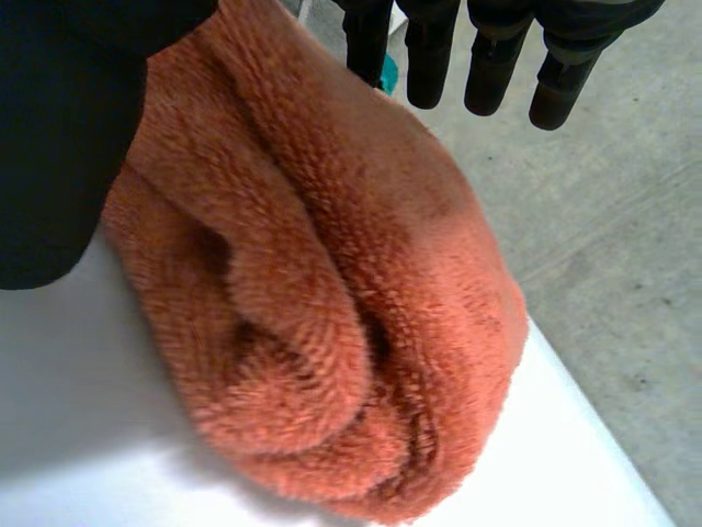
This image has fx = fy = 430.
**Question:** I want to know how far the spot at (668, 240) is from the spot at (499, 160).
(1) 28.2 cm
(2) 57.8 cm
(3) 6.7 cm
(4) 13.8 cm
**Answer:** 1

**Question:** Can you tell me whether the spot at (668, 240) or the spot at (499, 160) is closer to the camera?
(1) the spot at (668, 240)
(2) the spot at (499, 160)
**Answer:** 1

**Question:** the depth at the spot at (669, 320)?
(1) 60.3 cm
(2) 258.1 cm
(3) 534.2 cm
(4) 124.7 cm
**Answer:** 1

**Question:** Quick one: the spot at (534, 456) or the spot at (630, 213), which is farther out from the camera?
(1) the spot at (630, 213)
(2) the spot at (534, 456)
**Answer:** 1

**Question:** how far the spot at (534, 456) from the spot at (630, 213)
(1) 32.7 cm
(2) 81.7 cm
(3) 51.7 cm
(4) 129.2 cm
**Answer:** 3

**Question:** the depth at the spot at (635, 376)?
(1) 61.5 cm
(2) 31.7 cm
(3) 16.3 cm
**Answer:** 1

